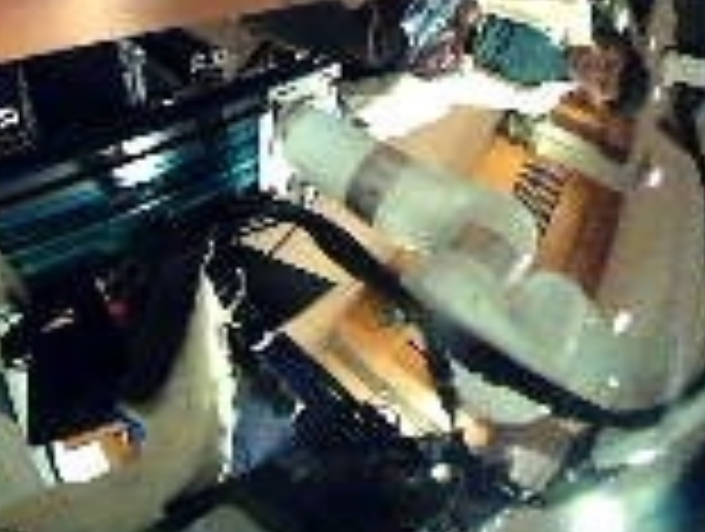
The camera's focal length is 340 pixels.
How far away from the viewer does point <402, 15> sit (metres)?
Roughly 0.705 metres.

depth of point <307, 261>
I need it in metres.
Roughly 2.838 metres.

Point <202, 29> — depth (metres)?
Roughly 0.795 metres.

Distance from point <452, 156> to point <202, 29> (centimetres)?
Roughly 413.0 centimetres.

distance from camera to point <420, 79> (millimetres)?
Roughly 746 millimetres.

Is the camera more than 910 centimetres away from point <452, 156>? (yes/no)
No.

